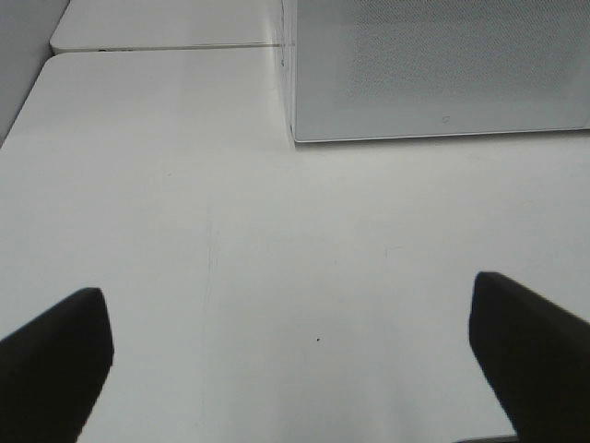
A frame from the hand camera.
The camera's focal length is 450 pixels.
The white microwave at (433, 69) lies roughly 0.421 metres from the fingertips.
